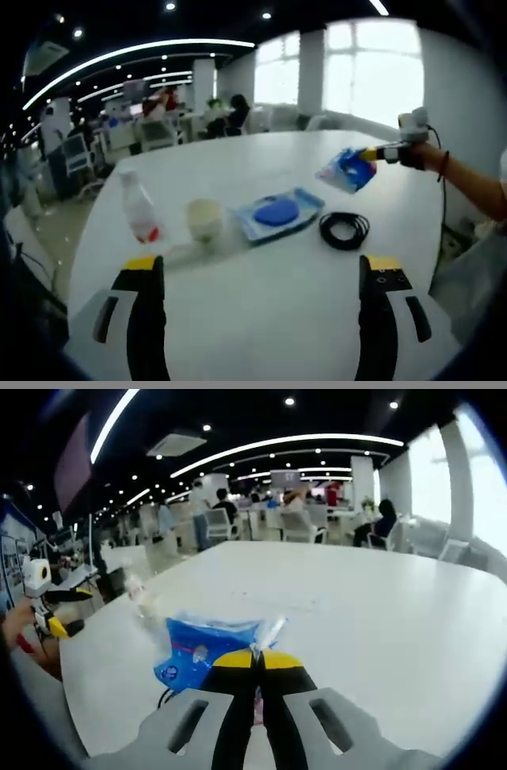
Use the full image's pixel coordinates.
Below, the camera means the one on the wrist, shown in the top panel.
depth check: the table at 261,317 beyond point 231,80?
no

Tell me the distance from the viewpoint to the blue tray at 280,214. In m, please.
0.36 metres

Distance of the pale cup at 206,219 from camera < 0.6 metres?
yes

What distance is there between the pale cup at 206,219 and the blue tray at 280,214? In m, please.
0.17 metres

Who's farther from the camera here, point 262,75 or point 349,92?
point 262,75

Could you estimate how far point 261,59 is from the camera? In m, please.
3.50 metres

